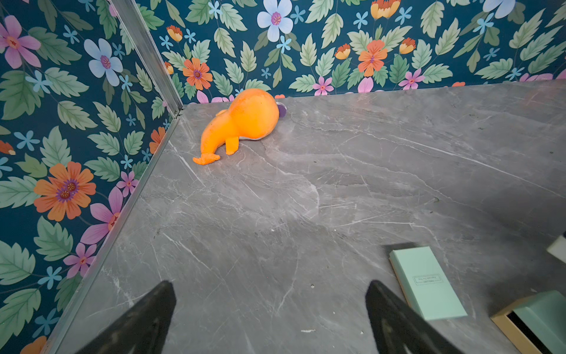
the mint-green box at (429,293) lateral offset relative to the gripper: 19 centimetres to the right.
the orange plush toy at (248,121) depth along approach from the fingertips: 38 centimetres.
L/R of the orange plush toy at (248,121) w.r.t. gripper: Left.
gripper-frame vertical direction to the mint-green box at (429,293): Down.
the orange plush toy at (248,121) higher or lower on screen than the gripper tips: Higher.
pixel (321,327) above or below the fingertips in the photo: Below.
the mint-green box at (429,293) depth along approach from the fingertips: 10 centimetres.
